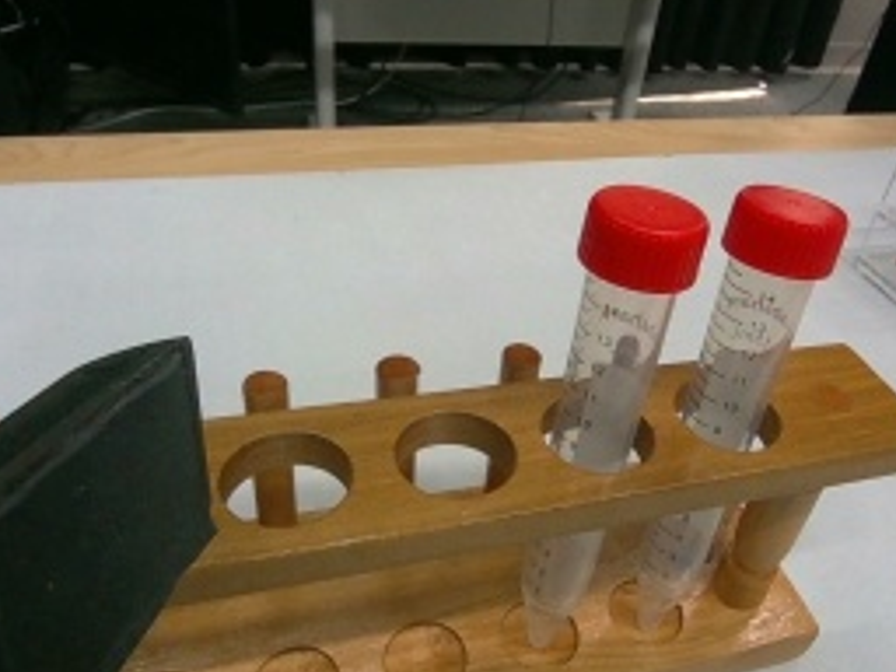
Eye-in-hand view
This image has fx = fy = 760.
**Which way must the camera pan, right or left, for the red cap at (645, 232) to arrive at the middle of the frame?
[1] right [2] left**
1

**Is a leftward sweep from the image centre the one that risks meeting the red cap at (645, 232)?
[1] yes [2] no**
2

